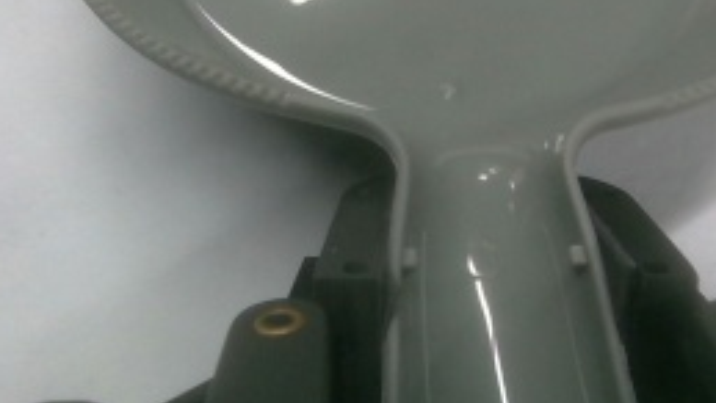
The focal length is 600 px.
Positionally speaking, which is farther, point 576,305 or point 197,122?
point 197,122

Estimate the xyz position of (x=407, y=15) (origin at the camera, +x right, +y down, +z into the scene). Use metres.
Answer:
(0.013, -0.049, 0.155)

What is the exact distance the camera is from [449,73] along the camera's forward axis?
0.139 meters

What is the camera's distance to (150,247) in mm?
134

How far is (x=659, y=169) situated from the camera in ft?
0.434

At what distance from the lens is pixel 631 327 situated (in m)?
0.073

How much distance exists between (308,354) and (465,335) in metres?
0.025

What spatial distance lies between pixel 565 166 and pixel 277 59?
8.0 centimetres

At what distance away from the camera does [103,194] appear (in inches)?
5.51

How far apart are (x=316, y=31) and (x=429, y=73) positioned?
0.032 metres

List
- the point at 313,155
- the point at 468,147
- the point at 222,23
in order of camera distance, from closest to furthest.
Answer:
the point at 468,147 < the point at 313,155 < the point at 222,23

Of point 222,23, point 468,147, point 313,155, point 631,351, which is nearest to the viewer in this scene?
point 631,351

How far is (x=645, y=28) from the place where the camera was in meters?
0.148

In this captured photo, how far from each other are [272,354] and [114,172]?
93mm

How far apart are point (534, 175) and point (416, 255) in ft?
0.078

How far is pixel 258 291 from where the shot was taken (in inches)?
5.01

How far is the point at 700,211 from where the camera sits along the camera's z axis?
0.128m

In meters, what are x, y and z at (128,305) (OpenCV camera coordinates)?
(-0.046, 0.021, 0.129)

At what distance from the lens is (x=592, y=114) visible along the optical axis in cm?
11.0

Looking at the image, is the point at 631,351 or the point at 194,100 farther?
the point at 194,100

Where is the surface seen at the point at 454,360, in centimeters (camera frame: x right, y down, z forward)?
(1.3, 2.1, 7.8)

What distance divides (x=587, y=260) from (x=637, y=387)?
0.69 inches

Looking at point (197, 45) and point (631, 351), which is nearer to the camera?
point (631, 351)
